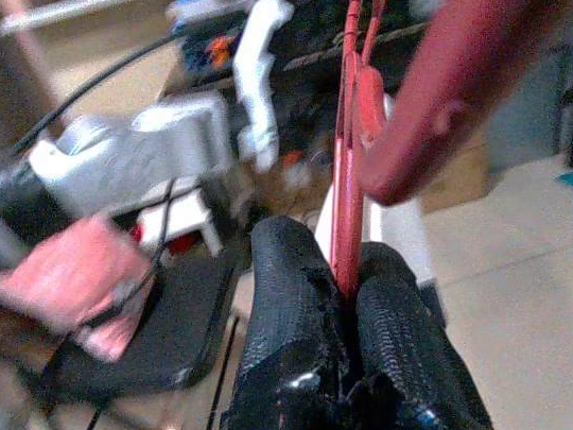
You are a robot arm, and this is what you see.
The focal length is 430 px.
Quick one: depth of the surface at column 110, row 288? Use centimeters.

88.4 centimeters.

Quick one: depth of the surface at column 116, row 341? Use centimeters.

87.8 centimeters.

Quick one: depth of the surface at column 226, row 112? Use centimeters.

31.3 centimeters.

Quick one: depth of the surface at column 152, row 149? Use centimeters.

30.3 centimeters.

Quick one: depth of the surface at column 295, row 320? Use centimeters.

6.2 centimeters.

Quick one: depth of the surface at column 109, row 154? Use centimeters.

29.3 centimeters.

